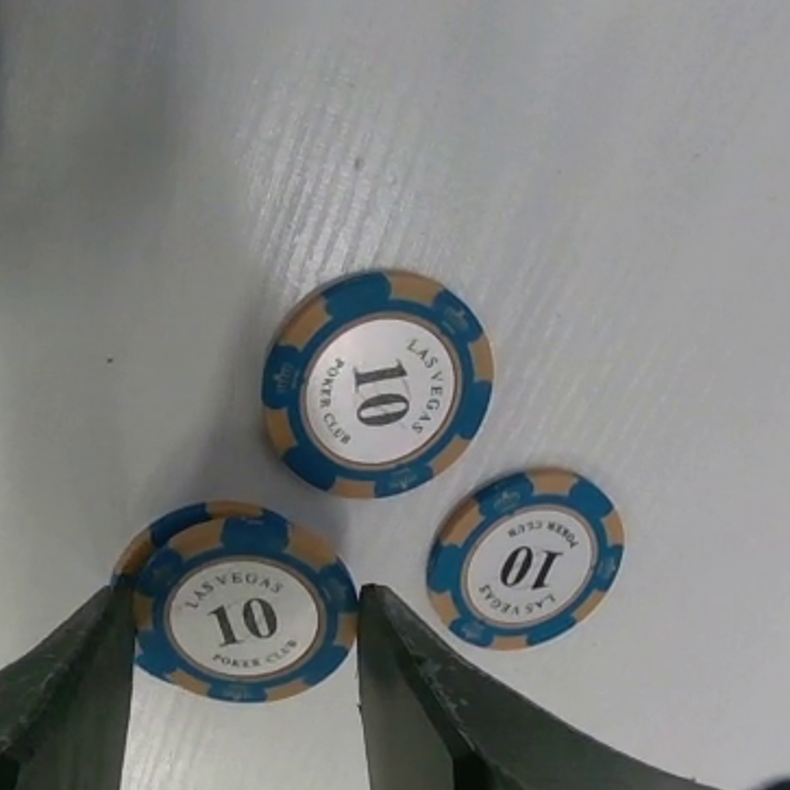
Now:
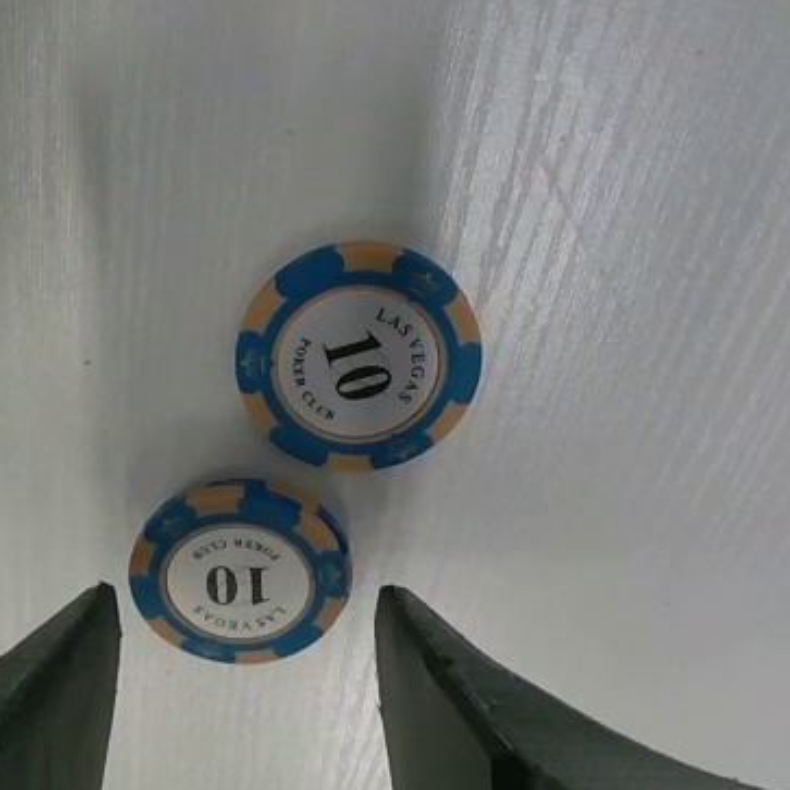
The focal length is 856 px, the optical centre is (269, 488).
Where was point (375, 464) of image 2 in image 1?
[377, 492]
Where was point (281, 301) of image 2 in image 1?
[326, 319]
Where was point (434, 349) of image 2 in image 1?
[451, 383]
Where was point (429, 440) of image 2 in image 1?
[430, 472]
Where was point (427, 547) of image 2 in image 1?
[414, 576]
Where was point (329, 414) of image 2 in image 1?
[345, 438]
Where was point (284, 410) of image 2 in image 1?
[304, 429]
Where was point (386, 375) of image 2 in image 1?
[405, 404]
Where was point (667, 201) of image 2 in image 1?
[657, 274]
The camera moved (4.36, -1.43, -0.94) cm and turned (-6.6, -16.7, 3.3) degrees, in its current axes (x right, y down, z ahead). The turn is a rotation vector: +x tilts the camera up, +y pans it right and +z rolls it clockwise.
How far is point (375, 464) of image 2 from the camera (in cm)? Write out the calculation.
Same point in image 1: (377, 492)
Lens distortion: small
With the camera's turn undone = (377, 492) rotated by (6.6, 16.7, -3.3) degrees = (647, 374)
Shift in x = 647 − 375 = 272 px
Pixels from centre = 647 − 269 = 378 px
Depth = (focal length × move right − pixels from centre × move ahead) ÷ shift = (856 × 4.36 − 378 × (-0.94)) ÷ 272 = (3732.16 − (-355.32)) ÷ 272 = 4087.48 ÷ 272 = 15.0 cm
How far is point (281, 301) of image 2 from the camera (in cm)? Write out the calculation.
Same point in image 1: (326, 319)
Lens distortion: small
With the camera's turn undone = (326, 319) rotated by (6.6, 16.7, -3.3) degrees = (581, 187)
Shift in x = 581 − 281 = 300 px
Pixels from centre = 581 − 269 = 312 px
Depth = (focal length × move right − pixels from centre × move ahead) ÷ shift = (856 × 4.36 − 312 × (-0.94)) ÷ 300 = (3732.16 − (-293.28)) ÷ 300 = 4025.44 ÷ 300 = 13.4 cm
